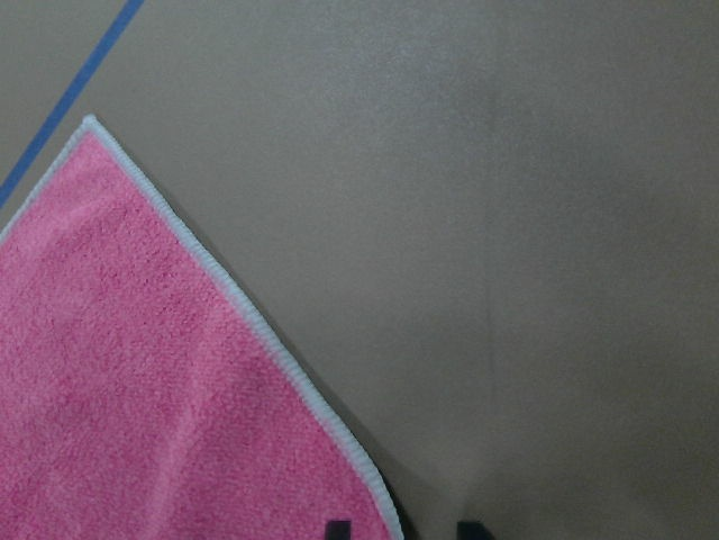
Of pixel column 458, row 172 and pixel column 48, row 453, the more remote from the camera is pixel column 48, row 453.
The distance from the camera to pixel column 129, row 521 is 19.8 centimetres.
The real-world distance between pixel column 458, row 172 and pixel column 211, row 54 is approximately 12.8 centimetres.
The estimated depth of pixel column 211, row 54 from the camera is 22.8 centimetres.
